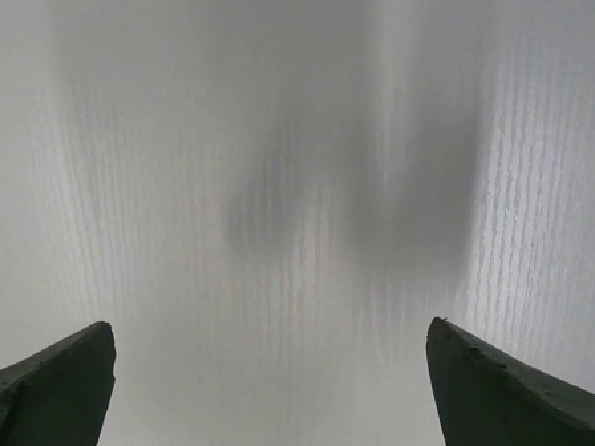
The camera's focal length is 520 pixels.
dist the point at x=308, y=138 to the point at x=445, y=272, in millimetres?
71 mm.
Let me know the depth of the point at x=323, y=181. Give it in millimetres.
194 mm.
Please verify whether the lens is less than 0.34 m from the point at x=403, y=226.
Yes.
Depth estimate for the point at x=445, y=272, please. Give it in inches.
7.6 in.
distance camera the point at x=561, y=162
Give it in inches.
7.0 in.
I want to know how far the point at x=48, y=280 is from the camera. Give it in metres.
0.227 m.
